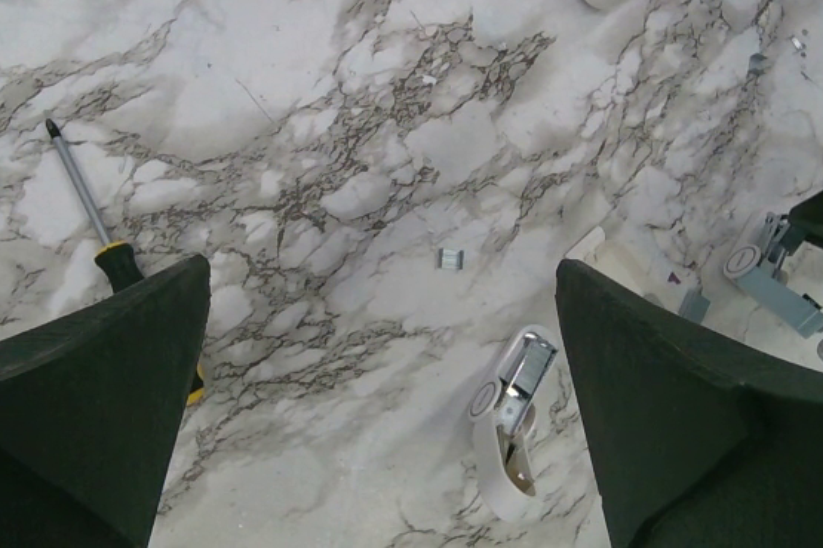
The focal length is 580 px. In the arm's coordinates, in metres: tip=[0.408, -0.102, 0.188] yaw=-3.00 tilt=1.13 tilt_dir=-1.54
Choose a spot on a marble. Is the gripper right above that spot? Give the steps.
Marble: at (322, 62)
Where the gripper would land: (323, 311)
Offset right in the image ≈ -0.006 m
Offset up in the image ≈ 0.141 m
Image right, in the arm's axes = (cos(yaw), sin(yaw)) = (cos(-3.00), sin(-3.00)) = (-0.990, -0.141)
Image up, in the arm's axes = (-sin(yaw), cos(yaw)) = (0.141, -0.990)
Move = offset right * image right + offset up * image up = -0.006 * (-0.990, -0.141) + 0.141 * (0.141, -0.990) = (0.026, -0.139) m
New position = tip + move = (0.408, -0.102) + (0.026, -0.139) = (0.434, -0.241) m
Distance to move = sqrt(0.026^2 + (-0.139)^2) = 0.141 m
Lined up (within 0.02 m)? 0.141 >= 0.02, so no
